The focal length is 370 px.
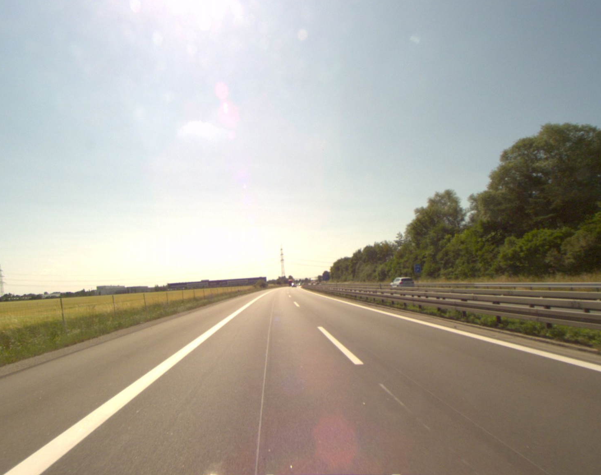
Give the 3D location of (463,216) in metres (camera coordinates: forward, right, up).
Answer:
(83.30, 33.66, 3.78)

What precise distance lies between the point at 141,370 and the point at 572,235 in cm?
4111

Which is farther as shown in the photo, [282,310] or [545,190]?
[545,190]

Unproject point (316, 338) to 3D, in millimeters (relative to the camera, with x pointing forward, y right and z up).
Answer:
(10582, 406, -2936)

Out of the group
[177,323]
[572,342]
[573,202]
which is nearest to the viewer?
[572,342]

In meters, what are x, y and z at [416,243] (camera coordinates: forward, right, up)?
(75.58, 22.13, -1.56)

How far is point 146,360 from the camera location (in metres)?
7.98

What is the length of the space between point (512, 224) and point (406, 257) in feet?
117

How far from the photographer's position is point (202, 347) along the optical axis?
31.6 feet

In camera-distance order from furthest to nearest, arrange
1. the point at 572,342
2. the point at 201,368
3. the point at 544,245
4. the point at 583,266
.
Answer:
1. the point at 544,245
2. the point at 583,266
3. the point at 572,342
4. the point at 201,368

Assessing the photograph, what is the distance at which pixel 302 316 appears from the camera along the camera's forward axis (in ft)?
56.8

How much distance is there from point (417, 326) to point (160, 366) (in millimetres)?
8677

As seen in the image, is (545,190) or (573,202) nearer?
(573,202)

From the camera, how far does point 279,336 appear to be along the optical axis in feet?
36.5

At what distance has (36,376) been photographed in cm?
663

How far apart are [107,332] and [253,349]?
284 inches

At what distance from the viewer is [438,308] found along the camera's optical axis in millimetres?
14422

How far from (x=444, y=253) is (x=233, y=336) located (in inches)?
2084

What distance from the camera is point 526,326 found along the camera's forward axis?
10454mm

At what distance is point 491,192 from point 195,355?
4928 cm

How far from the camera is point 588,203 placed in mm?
38606

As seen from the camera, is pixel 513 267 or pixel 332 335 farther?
pixel 513 267

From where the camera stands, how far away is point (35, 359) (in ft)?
28.4
